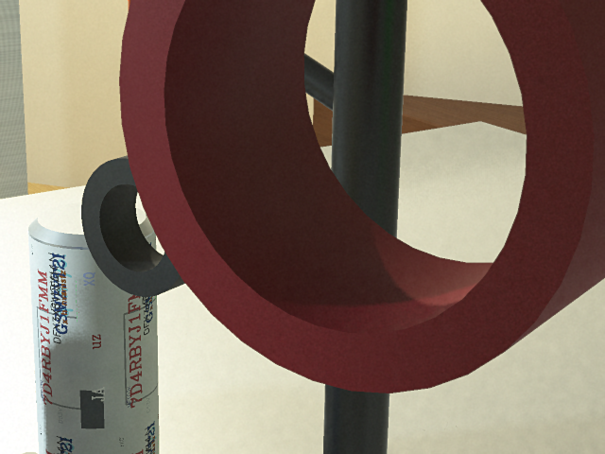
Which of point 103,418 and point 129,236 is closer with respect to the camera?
point 129,236

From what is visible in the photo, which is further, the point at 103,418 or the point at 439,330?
the point at 103,418

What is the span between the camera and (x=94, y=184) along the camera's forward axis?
0.465 meters

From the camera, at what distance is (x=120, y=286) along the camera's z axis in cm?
46.9

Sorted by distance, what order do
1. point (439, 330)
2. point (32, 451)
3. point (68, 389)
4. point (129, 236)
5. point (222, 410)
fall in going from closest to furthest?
point (439, 330) → point (129, 236) → point (68, 389) → point (32, 451) → point (222, 410)

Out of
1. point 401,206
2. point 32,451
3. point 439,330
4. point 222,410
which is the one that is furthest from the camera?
point 401,206

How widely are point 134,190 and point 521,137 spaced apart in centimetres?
81.4

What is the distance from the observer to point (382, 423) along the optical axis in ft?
1.358

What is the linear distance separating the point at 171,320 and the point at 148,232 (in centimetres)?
25.8

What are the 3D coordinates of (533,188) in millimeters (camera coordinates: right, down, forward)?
(37, -6, 210)

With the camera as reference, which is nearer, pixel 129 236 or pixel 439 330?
pixel 439 330

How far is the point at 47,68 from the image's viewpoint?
352.8 centimetres

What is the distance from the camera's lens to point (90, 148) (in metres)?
3.555

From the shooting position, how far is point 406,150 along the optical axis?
1.185m

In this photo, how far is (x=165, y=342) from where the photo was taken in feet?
2.487

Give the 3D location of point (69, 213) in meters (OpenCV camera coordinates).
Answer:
(-0.099, -0.006, 0.550)

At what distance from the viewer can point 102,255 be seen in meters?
0.471

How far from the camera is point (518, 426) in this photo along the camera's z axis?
0.666 metres

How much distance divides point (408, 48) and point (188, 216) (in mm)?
2955

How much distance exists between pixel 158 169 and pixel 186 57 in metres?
0.023

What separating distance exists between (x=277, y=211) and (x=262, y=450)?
38.1 cm

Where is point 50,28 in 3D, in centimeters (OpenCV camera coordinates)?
(-67.6, -53.2, 348.9)

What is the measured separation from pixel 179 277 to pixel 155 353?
117mm
